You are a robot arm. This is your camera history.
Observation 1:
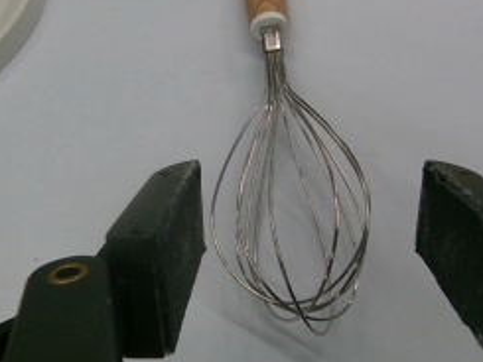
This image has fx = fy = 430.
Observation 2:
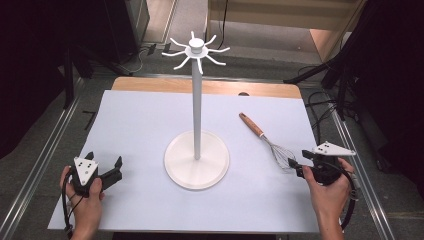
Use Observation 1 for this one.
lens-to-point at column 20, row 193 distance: 0.200 m
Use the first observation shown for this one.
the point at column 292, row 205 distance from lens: 0.185 m
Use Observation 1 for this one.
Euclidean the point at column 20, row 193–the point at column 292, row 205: 0.120 m
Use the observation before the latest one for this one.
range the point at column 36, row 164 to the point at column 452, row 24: 0.230 m
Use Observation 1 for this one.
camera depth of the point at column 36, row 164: 0.207 m
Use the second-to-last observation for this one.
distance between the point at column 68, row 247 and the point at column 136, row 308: 0.123 m
